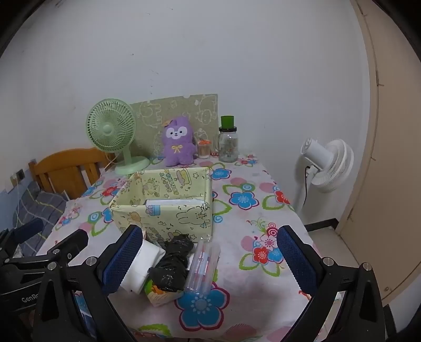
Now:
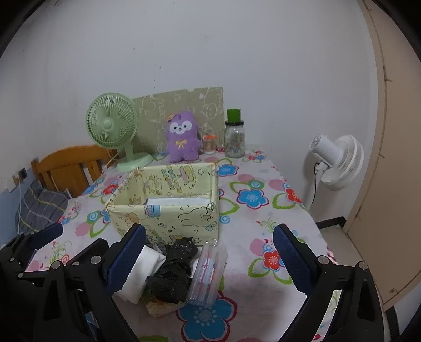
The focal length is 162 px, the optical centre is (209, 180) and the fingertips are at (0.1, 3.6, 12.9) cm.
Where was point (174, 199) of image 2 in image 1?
[171, 201]
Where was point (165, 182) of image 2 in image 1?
[163, 184]
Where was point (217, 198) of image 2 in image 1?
[210, 200]
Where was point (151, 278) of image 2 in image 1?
[153, 269]
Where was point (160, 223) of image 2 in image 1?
[160, 221]
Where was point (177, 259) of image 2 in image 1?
[175, 253]
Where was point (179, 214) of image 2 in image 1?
[176, 212]
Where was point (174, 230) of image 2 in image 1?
[172, 227]
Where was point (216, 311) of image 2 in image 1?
[210, 300]
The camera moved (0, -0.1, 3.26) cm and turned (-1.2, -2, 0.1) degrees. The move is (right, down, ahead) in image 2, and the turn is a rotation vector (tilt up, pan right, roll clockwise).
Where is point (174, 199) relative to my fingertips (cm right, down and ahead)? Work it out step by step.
In image 1: (171, 201)
Lens distortion: small
Corrected for the turn = (171, 201) rotated by (1.2, 2, -0.1) degrees = (177, 197)
Disparity in x = 177 − 174 = 3 px, too small to triangulate
Estimated depth ≈ 38.1 cm
Right of the camera ≈ -8.3 cm
Down from the camera ≈ 4.7 cm
Offset = (right, down, depth) − fingertips = (-8.3, 4.7, 38.1) − (0.1, 3.6, 12.9) = (-8.4, 1.1, 25.2) cm
Between the fingers? no
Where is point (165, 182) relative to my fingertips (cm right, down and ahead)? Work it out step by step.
In image 1: (163, 184)
Lens distortion: small
Corrected for the turn = (163, 184) rotated by (1.2, 2, -0.1) degrees = (169, 181)
Disparity in x = 169 − 165 = 4 px, too small to triangulate
Estimated depth ≈ 37.3 cm
Right of the camera ≈ -10.3 cm
Down from the camera ≈ 0.4 cm
Offset = (right, down, depth) − fingertips = (-10.3, 0.4, 37.3) − (0.1, 3.6, 12.9) = (-10.4, -3.2, 24.4) cm
Between the fingers? no
